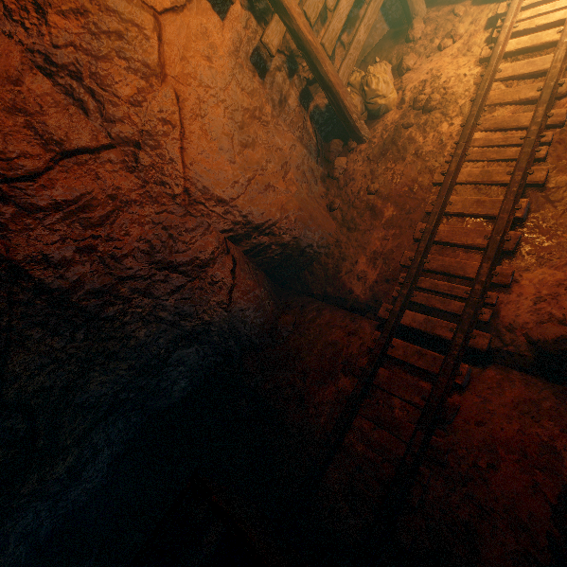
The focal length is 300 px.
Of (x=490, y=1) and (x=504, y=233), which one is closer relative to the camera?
(x=504, y=233)

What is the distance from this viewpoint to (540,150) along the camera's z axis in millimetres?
3470

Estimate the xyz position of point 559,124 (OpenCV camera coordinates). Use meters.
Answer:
(3.16, -1.82, 3.50)

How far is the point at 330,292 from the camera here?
4.68 meters

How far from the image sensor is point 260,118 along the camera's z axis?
14.1 ft

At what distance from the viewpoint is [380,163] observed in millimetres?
4902

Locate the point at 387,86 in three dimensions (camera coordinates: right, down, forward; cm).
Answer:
(168, -318, 486)

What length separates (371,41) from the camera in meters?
5.83

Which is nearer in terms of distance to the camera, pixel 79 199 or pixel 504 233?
pixel 79 199

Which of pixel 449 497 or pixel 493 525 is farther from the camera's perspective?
pixel 449 497

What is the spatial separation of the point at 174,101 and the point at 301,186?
91.4 inches

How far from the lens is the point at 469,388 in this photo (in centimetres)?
315

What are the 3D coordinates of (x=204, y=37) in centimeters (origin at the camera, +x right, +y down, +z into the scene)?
(-89, -279, 335)

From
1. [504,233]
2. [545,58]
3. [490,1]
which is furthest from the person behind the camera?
[490,1]

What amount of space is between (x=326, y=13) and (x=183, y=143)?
3441 mm

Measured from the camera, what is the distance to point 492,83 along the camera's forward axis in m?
4.10

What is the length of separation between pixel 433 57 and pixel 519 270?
4081 mm

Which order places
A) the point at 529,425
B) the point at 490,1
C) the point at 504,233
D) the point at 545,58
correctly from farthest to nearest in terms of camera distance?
the point at 490,1 > the point at 545,58 > the point at 504,233 > the point at 529,425

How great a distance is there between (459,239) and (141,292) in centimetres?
392

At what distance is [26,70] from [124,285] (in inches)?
83.4

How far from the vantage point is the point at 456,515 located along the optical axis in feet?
8.56

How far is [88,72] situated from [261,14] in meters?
2.48

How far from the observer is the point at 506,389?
3018 mm
